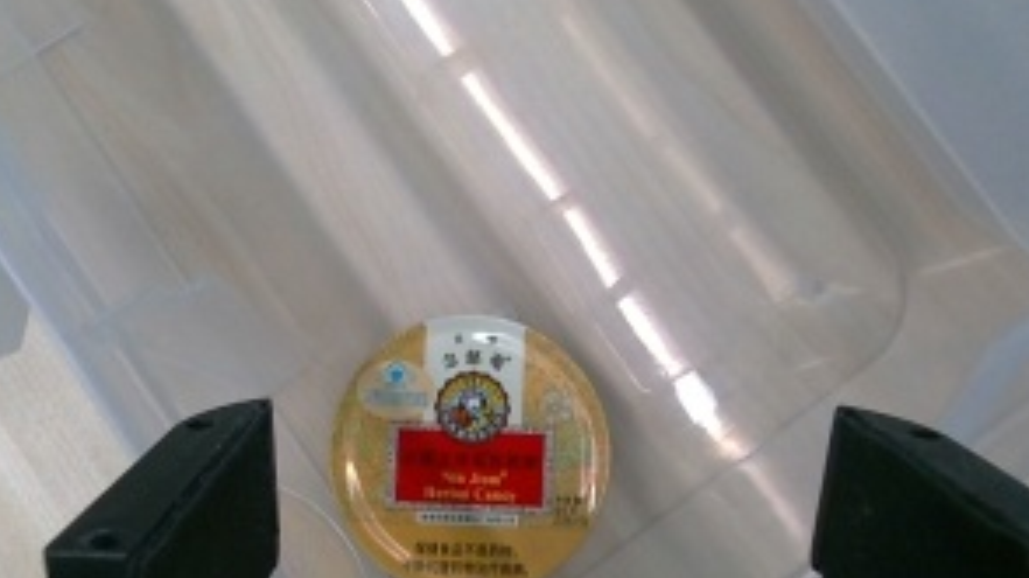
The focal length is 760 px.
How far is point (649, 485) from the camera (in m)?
0.22
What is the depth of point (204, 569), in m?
0.08
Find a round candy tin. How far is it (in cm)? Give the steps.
Location: (470, 432)
Edge pixels: (334, 455), (607, 455)
Size in the image = 607 - 334 = 273 px
Physical size ≈ 6.8 cm
Distance from the camera = focal length × physical size / size in the image = 760 × 6.8 / 273 = 18.9 cm
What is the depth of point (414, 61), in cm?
22.7
